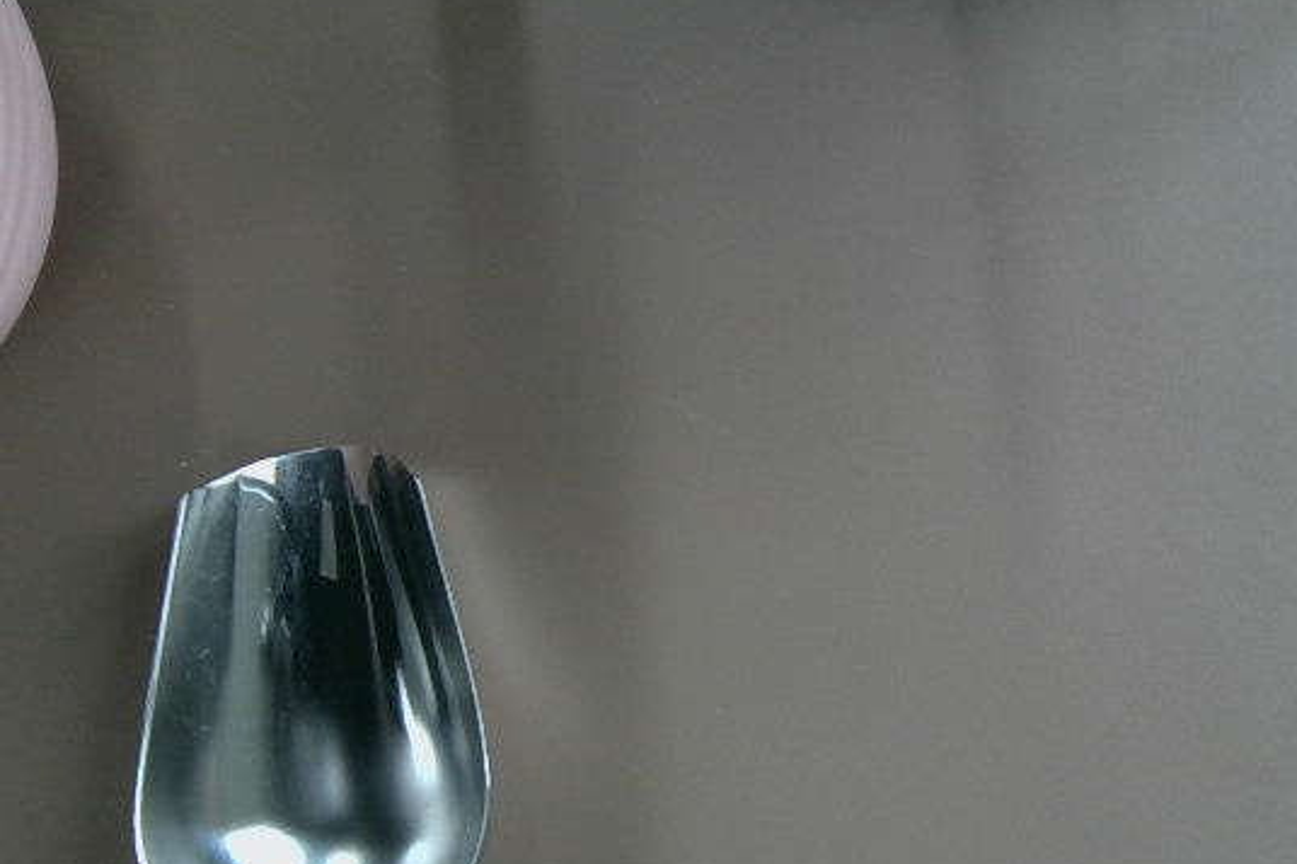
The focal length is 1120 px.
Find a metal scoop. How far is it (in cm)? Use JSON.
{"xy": [310, 741], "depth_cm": 30.4}
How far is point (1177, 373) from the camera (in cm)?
32.5
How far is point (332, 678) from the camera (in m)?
0.31
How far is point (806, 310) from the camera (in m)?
0.33
